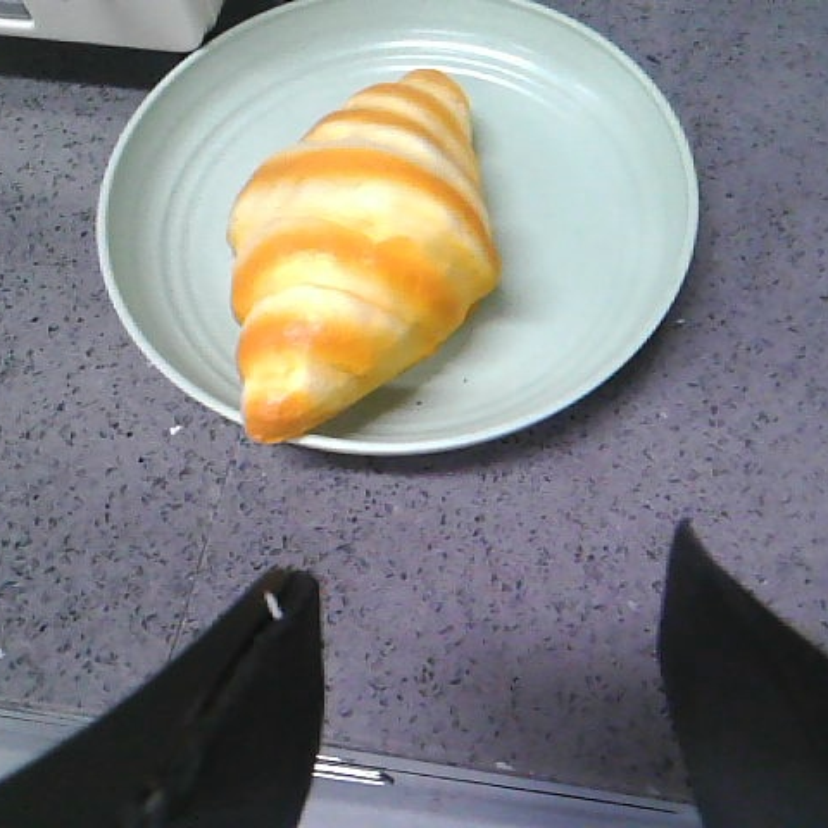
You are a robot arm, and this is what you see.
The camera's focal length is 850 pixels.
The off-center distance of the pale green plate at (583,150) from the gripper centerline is 38 mm to the right.
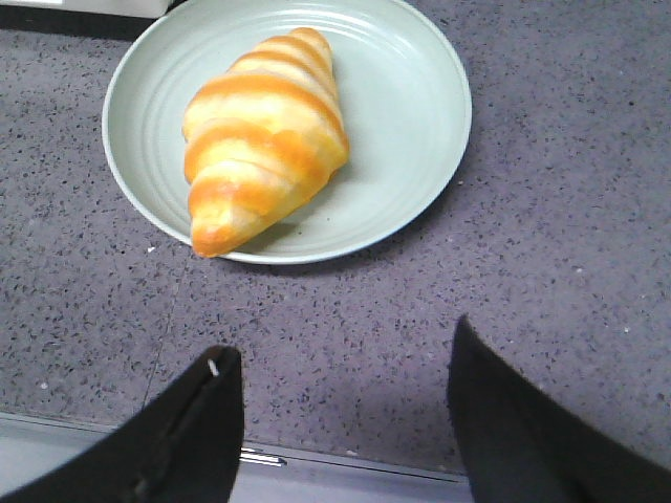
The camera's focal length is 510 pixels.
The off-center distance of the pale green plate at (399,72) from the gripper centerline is 37 mm to the right.
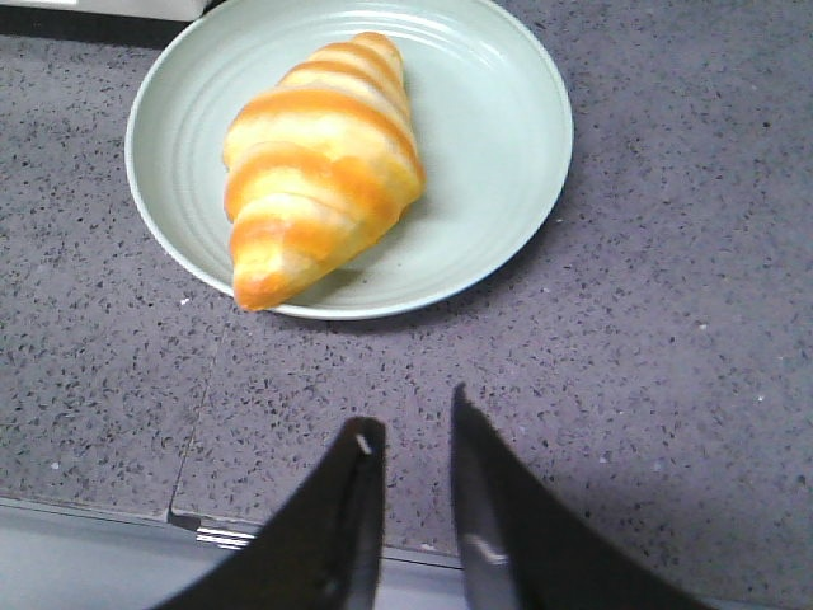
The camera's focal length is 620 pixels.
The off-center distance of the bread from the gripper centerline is 34 mm to the left.
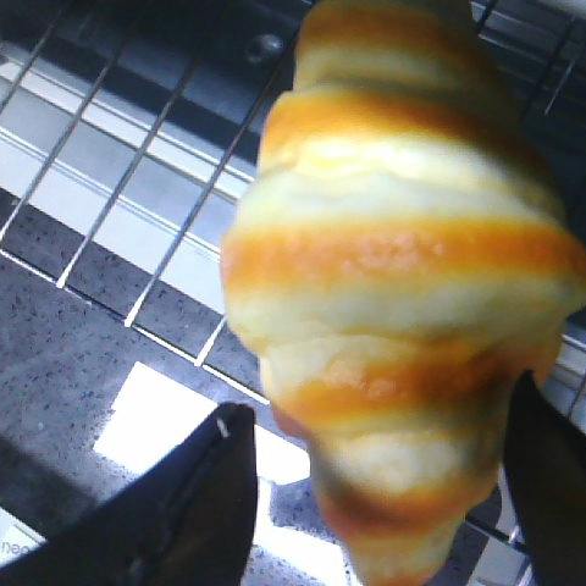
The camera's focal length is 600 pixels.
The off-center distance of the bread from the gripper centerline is 4 mm to the right.
